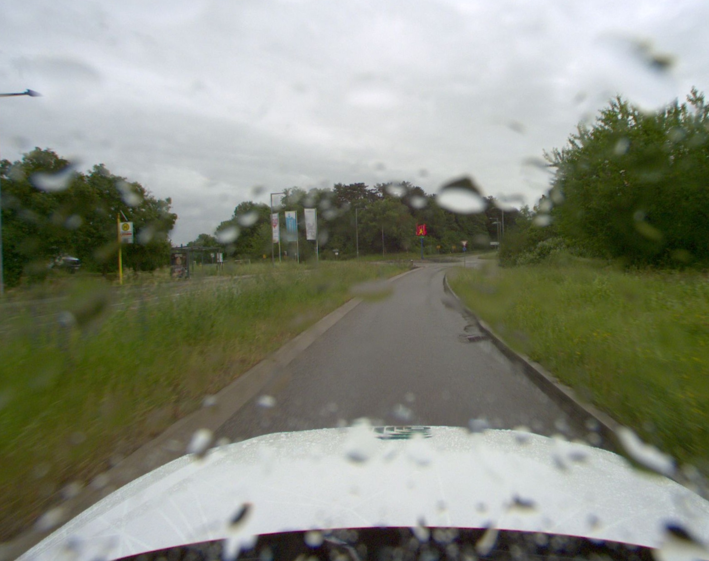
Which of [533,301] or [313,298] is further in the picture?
[313,298]

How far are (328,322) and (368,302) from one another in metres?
5.56

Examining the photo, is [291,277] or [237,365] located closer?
[237,365]

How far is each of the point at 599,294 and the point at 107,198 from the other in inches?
1104

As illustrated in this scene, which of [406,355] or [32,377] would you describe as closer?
[32,377]

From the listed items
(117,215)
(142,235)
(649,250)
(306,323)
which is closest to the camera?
(306,323)

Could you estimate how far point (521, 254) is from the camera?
33.5 meters

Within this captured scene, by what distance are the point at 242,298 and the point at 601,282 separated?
8281 mm

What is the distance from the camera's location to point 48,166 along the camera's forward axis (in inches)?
890

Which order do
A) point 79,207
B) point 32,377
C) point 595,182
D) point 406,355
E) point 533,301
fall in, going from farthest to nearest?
point 79,207, point 595,182, point 533,301, point 406,355, point 32,377

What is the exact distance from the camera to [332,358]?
6976mm

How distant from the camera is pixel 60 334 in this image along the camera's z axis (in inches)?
207

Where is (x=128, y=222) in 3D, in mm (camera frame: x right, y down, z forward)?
(-12665, -3300, 25931)

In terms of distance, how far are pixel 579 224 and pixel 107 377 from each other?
17.4m

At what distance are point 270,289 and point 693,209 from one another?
12135mm

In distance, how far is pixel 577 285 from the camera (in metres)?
10.1

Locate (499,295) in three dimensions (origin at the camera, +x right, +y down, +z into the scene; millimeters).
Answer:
(3778, 380, 11101)

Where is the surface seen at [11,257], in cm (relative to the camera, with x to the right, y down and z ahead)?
(-1486, -103, 2048)

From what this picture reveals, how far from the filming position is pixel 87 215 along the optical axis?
26.5m

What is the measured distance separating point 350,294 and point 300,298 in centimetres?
452

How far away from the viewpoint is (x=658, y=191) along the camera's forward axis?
12.7m

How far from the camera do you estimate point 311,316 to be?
418 inches

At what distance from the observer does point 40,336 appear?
197 inches
